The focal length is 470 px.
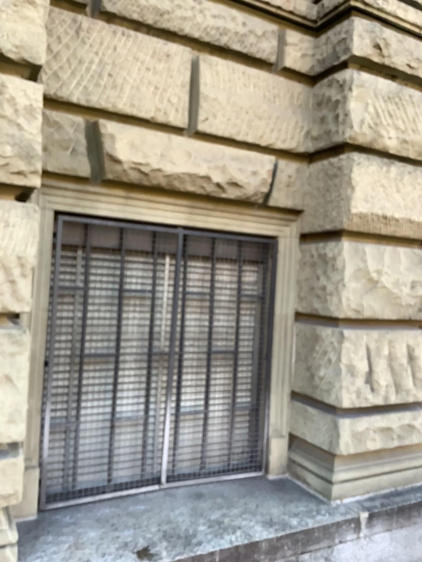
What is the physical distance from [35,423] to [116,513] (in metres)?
0.62

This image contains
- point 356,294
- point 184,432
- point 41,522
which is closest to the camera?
point 41,522

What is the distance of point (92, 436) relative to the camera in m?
2.65

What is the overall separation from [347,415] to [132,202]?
1.72 metres

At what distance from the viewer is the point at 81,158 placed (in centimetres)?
238

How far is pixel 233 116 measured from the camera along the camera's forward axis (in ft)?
9.19

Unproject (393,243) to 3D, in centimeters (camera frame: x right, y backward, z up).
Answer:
(111, -286, 19)

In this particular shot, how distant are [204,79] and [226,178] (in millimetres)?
584

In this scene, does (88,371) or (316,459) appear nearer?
(88,371)

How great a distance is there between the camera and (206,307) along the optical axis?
3.02m

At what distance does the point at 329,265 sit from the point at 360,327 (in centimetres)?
40

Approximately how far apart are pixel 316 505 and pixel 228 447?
682mm

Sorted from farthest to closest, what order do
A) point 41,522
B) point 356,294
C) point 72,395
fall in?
1. point 356,294
2. point 72,395
3. point 41,522

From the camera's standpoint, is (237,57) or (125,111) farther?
(237,57)

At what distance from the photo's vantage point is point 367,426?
110 inches

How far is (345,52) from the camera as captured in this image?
287 cm

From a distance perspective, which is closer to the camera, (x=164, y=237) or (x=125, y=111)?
(x=125, y=111)

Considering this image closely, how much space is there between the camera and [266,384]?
126 inches

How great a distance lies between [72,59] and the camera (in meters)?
2.35

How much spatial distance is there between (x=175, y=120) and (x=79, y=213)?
74 cm

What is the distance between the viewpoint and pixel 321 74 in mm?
2963

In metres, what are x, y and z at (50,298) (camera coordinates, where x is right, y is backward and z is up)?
(-0.83, -2.47, -0.12)

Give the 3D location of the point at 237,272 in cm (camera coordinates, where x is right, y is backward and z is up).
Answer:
(18, -309, 2)
